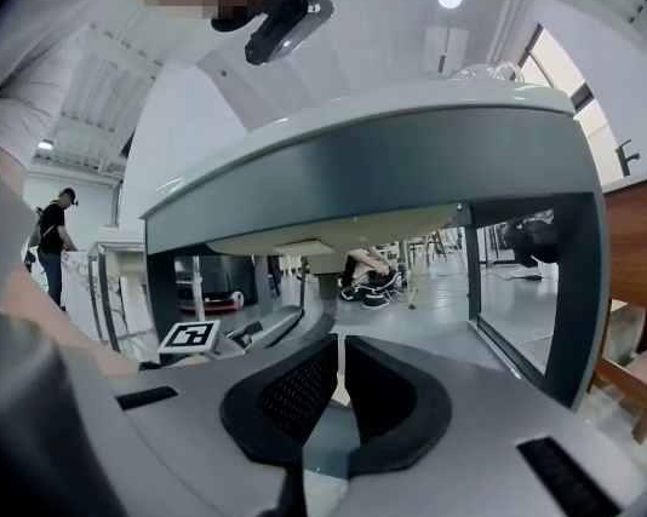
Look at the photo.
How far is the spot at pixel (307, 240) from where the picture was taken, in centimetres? 25.4 centimetres.
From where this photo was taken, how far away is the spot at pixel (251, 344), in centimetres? 20.3 centimetres.
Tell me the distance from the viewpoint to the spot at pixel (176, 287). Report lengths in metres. 0.347 metres.
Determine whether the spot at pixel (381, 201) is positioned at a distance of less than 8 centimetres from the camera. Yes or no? No.
